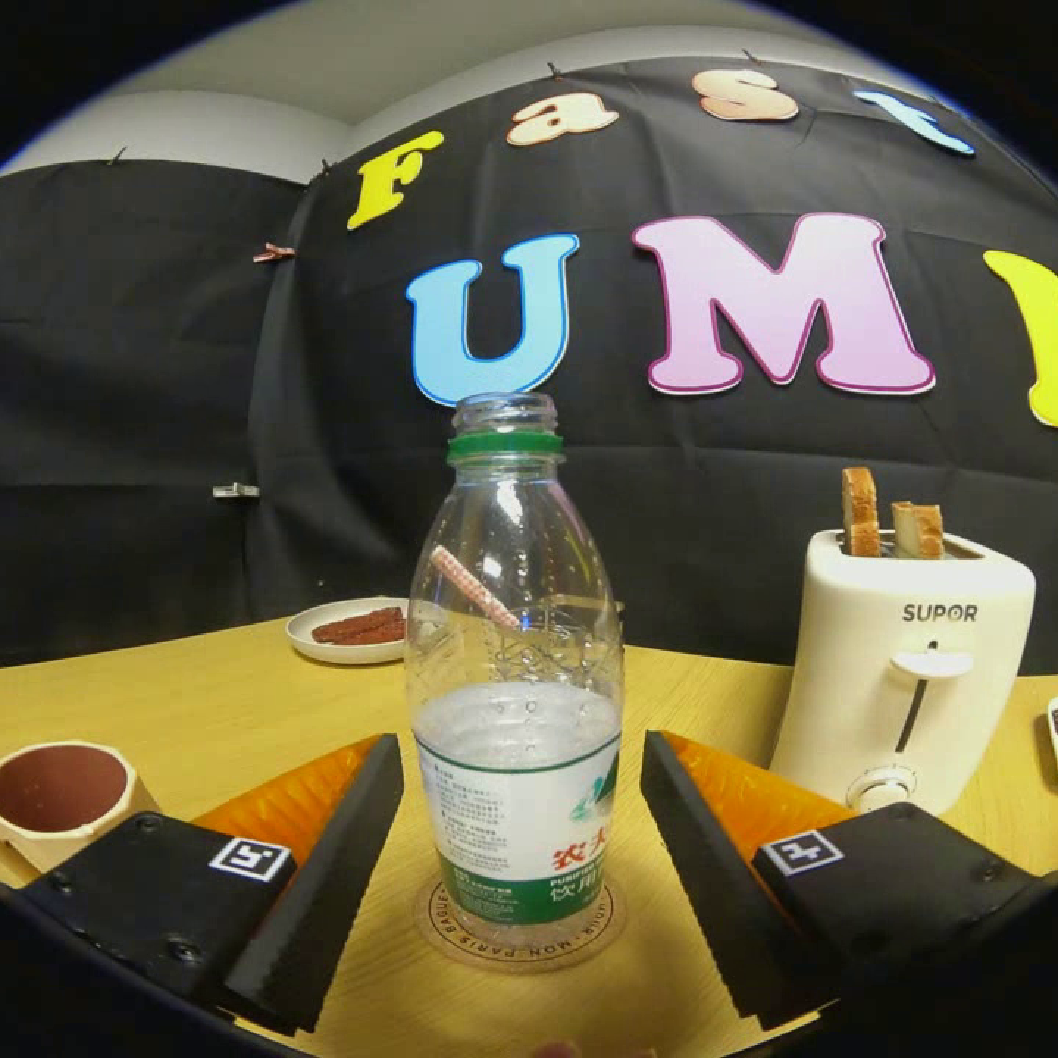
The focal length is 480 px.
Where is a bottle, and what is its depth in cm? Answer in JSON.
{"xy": [515, 691], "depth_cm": 11.0}
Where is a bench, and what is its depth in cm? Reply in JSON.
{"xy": [218, 706], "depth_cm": 39.1}
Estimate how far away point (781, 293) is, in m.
0.425
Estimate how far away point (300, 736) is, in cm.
33.1
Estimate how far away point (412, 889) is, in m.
0.163
